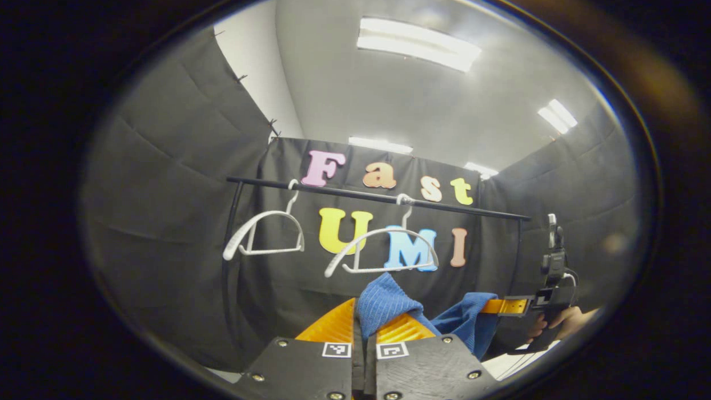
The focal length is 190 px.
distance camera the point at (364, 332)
Around 3.0 in.

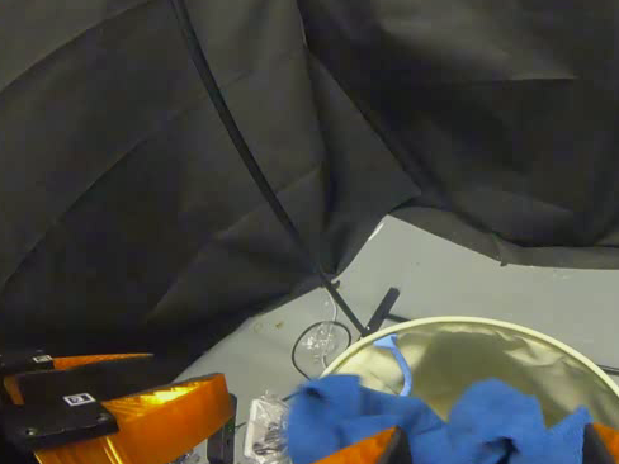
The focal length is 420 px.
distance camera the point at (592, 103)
Around 25.5 in.

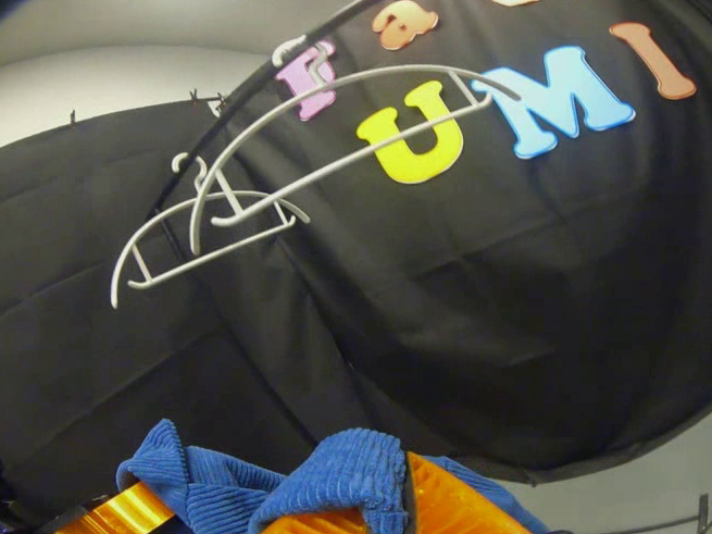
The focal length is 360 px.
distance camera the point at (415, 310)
Around 39.0 in.

